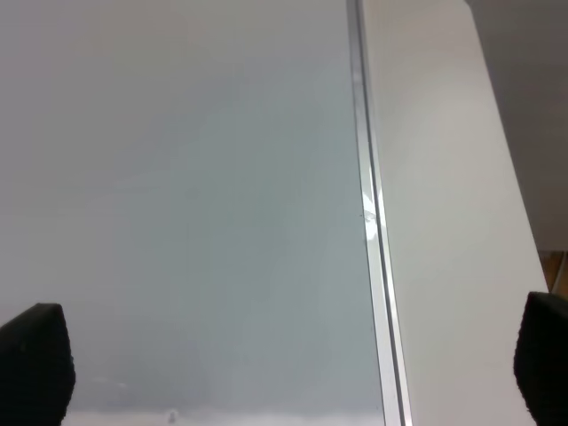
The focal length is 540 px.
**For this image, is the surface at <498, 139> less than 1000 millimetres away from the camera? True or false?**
True.

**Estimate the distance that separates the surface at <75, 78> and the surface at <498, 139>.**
423 millimetres.

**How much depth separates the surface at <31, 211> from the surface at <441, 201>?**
65 millimetres.

